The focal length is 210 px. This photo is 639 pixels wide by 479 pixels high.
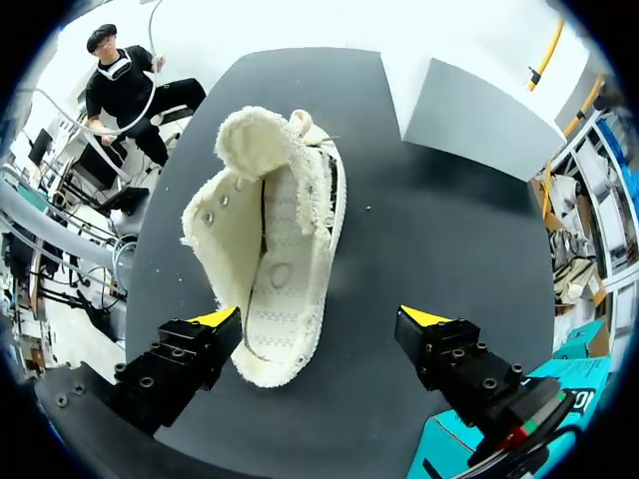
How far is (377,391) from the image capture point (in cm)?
15.9

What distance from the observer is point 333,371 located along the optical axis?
16.9 cm

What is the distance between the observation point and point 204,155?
26.2 cm

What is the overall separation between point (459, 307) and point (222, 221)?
0.245 m

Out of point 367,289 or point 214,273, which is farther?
point 367,289

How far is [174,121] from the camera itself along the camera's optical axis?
1.355m

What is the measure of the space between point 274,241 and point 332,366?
13.5cm

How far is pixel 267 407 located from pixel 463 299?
9.35 inches

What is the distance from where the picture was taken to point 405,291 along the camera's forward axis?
0.637 ft

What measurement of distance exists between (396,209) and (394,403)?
0.213 metres

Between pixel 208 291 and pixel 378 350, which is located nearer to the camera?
pixel 378 350

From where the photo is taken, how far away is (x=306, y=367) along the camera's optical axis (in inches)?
6.74

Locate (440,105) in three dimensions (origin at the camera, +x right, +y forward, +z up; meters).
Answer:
(0.147, 0.191, 0.162)

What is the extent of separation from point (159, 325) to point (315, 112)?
0.368m

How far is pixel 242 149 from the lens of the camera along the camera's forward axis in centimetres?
11.9

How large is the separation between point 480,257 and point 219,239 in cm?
27.8

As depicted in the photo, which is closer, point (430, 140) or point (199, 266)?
point (199, 266)

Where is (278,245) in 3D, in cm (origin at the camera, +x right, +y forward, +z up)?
(-4.2, 20.3, -0.9)

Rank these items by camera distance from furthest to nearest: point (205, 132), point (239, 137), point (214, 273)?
point (205, 132)
point (214, 273)
point (239, 137)

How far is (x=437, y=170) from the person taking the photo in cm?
24.7

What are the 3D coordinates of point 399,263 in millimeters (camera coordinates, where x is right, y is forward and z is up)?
(81, 204, -28)

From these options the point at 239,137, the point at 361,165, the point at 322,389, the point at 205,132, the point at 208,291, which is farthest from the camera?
the point at 205,132

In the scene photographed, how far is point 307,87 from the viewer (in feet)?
1.041
